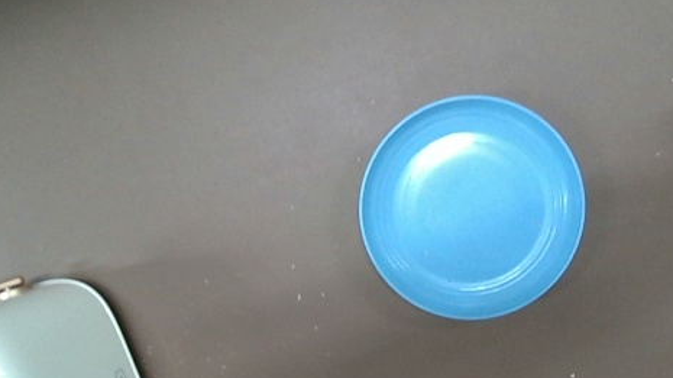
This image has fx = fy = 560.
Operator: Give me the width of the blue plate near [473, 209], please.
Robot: 20.0 cm.
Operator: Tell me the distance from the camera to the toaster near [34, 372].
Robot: 40.9 cm.
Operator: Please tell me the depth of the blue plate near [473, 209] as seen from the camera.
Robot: 50.9 cm.
